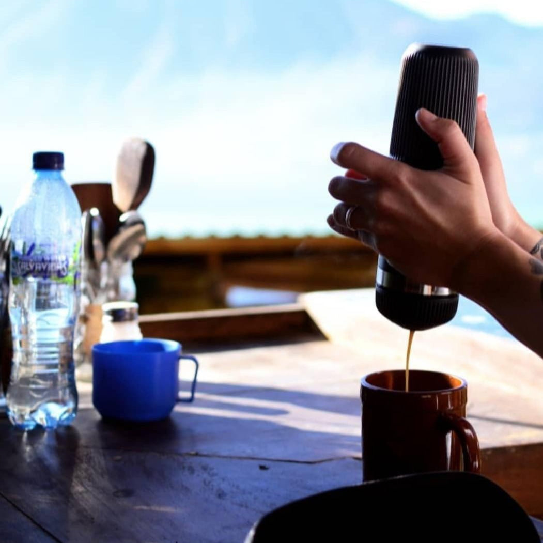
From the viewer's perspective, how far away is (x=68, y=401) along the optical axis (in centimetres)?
102

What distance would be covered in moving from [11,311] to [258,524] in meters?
0.76

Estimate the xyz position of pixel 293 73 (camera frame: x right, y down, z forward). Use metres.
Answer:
(0.46, -4.06, 15.66)

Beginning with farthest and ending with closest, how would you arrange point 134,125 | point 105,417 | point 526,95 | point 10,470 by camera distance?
point 526,95
point 134,125
point 105,417
point 10,470

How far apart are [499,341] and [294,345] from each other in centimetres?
46

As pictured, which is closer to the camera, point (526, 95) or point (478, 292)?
point (478, 292)

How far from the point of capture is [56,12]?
1406 centimetres

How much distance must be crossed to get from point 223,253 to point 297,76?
1170 cm

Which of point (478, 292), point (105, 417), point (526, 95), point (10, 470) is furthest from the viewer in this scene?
point (526, 95)

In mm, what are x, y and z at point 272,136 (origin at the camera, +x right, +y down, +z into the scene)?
(21, -2732, 15484)

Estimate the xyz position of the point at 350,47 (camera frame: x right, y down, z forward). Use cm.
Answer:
(129, -366, 1248)

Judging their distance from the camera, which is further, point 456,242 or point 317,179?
point 317,179

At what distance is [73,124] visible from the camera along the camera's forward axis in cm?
1852

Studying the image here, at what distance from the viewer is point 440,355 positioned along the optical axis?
52.6 inches

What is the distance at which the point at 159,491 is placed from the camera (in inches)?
29.2

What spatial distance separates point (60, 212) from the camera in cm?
109

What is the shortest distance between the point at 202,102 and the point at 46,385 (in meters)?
17.1

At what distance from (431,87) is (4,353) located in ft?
2.58

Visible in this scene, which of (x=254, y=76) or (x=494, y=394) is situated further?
(x=254, y=76)

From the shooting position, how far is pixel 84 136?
19922 millimetres

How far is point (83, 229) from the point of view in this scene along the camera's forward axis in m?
1.28

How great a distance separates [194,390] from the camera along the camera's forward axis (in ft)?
3.64

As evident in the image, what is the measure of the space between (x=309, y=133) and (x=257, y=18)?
2600 mm
